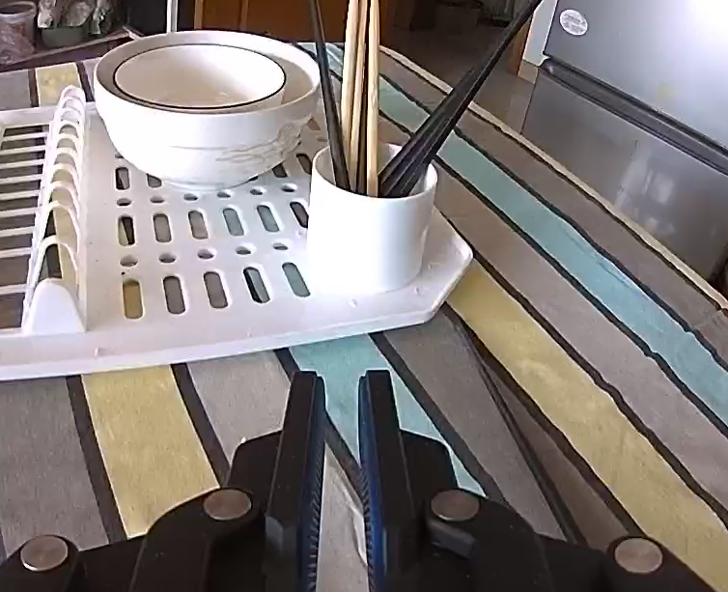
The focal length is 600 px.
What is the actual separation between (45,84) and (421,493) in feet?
1.829

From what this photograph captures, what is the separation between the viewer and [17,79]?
485 millimetres

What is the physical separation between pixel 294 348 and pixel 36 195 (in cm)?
21.1

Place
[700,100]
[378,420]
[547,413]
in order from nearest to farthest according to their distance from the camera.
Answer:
[378,420] → [547,413] → [700,100]

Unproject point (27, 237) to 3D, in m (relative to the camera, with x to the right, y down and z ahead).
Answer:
(-0.206, -0.032, 0.321)

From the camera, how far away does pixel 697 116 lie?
34.34 inches

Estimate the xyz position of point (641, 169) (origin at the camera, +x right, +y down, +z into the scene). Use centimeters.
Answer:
(51.3, -22.2, 99.2)

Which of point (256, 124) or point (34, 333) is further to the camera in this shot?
point (256, 124)

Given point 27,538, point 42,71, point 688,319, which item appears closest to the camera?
point 27,538

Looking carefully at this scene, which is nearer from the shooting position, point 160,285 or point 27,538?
point 27,538

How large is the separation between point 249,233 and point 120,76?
0.140 m

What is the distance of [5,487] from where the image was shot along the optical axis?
0.208 meters

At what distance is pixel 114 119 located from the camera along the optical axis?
1.070ft

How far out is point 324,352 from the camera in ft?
0.995

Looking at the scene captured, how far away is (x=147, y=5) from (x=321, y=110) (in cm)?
127.2

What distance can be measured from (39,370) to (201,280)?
0.105m

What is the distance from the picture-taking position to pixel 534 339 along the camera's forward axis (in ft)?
1.104

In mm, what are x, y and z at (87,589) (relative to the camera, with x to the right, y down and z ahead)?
(-37, 41, 68)

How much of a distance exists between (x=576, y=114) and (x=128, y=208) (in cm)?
93.3

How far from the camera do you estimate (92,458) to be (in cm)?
23.1

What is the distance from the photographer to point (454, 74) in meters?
2.768

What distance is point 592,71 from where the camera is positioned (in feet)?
3.242
